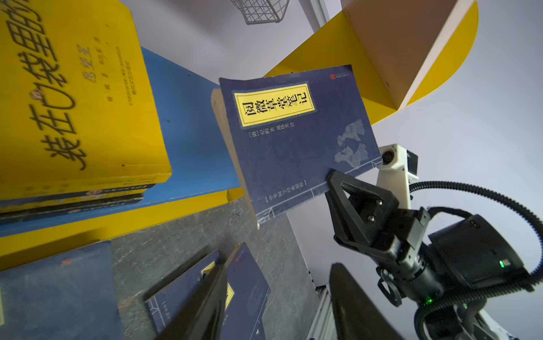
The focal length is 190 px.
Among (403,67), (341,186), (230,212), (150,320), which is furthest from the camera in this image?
(230,212)

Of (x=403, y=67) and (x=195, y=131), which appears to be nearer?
(x=403, y=67)

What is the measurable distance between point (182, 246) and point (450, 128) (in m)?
0.756

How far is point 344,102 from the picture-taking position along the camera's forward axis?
22.0 cm

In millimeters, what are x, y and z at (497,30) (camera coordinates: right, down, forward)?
(598, -345, 509)

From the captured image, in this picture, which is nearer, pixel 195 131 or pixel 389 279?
pixel 389 279

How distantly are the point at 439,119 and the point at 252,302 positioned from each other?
0.684 m

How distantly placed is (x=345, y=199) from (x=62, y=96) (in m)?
0.217

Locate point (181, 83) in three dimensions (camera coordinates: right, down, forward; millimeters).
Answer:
(-143, -121, 294)

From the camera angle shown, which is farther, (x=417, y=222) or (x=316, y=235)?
(x=316, y=235)

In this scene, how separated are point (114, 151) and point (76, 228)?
0.626ft

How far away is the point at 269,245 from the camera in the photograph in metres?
0.551

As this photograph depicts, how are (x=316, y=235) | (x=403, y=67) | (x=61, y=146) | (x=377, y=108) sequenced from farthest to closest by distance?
(x=316, y=235) → (x=377, y=108) → (x=403, y=67) → (x=61, y=146)

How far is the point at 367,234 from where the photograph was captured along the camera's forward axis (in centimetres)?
17.8

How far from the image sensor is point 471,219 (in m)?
0.196

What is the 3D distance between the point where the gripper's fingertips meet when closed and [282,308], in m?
0.488

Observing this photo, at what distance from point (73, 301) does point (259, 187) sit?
233mm

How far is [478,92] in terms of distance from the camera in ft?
1.742

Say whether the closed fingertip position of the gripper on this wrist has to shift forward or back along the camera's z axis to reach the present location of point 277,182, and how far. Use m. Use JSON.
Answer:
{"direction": "forward", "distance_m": 0.072}

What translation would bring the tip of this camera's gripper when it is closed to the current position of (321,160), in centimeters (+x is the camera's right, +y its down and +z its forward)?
(4.8, -5.7, 9.7)

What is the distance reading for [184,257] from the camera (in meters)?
0.334

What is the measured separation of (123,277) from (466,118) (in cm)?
85.1

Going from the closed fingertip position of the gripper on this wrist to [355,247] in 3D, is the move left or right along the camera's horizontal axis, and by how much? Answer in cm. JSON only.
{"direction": "right", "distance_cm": 8.5}

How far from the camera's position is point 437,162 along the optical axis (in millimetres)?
579

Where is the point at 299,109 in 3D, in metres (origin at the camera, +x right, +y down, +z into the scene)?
(0.026, -0.055, 0.193)

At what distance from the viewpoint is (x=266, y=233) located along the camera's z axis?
1.843ft

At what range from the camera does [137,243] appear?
284 millimetres
